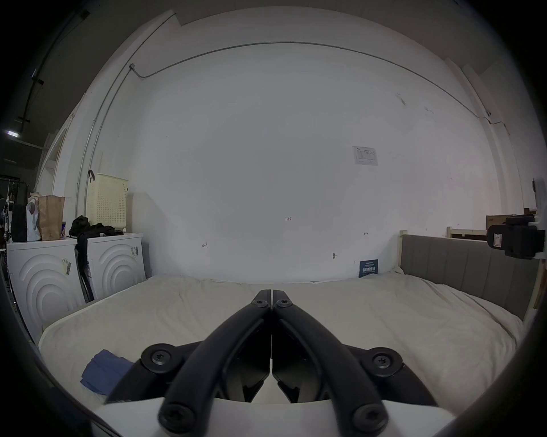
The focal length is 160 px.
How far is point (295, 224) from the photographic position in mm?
1153

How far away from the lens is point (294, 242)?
1.148 metres

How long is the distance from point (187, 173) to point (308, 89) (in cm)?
133.5

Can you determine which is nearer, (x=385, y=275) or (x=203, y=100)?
(x=385, y=275)

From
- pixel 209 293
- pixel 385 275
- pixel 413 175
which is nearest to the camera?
pixel 209 293

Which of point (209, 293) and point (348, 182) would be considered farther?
point (348, 182)

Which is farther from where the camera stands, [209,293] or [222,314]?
[209,293]

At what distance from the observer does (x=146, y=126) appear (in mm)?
1247

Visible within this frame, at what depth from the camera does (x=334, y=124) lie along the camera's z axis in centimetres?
115.7

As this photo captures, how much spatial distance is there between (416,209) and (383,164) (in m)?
0.529

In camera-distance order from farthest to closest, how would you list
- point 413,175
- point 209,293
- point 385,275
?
point 413,175 > point 385,275 > point 209,293

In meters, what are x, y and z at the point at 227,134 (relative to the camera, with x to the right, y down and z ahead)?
(-0.383, -0.706, 1.193)

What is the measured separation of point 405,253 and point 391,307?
0.618 metres

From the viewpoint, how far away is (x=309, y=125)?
3.826 feet

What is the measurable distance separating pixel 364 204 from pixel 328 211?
312 millimetres

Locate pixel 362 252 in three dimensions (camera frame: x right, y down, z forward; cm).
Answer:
(69.1, 25.7, 112.4)

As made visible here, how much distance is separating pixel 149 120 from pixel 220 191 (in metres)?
1.351

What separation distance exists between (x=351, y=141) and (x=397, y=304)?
1211 mm

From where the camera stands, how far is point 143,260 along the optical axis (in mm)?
1207

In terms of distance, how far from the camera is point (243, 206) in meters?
1.175

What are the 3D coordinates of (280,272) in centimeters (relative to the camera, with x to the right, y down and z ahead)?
(5.1, 39.0, 113.9)

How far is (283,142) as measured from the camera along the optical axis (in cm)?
117.3

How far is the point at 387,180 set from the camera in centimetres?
112.9
